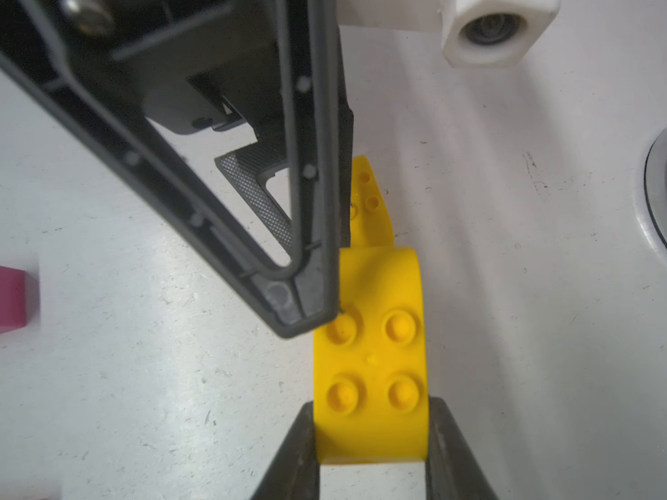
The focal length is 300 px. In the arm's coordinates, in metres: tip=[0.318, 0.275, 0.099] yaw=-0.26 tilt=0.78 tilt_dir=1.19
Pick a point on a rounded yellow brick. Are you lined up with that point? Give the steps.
Rounded yellow brick: pixel (371, 366)
Spot straight below the gripper: (361, 413)
Gap right in the picture ≈ -0.001 m
Gap up in the picture ≈ 0.014 m
Picture right, in the arm's axes = (cos(yaw), sin(yaw)) = (cos(-0.26), sin(-0.26)) = (0.966, -0.257)
Picture up, in the arm's axes = (-sin(yaw), cos(yaw)) = (0.257, 0.966)
Move = gap right × picture right + gap up × picture up = -0.001 × (0.966, -0.257) + 0.014 × (0.257, 0.966) = (0.003, 0.014) m
Target = tip + move = (0.318, 0.275) + (0.003, 0.014) = (0.321, 0.289) m
Distance to move = √(0.003² + 0.014²) = 0.014 m
Lined up (within 0.02 m)? 0.014 < 0.02, so yes
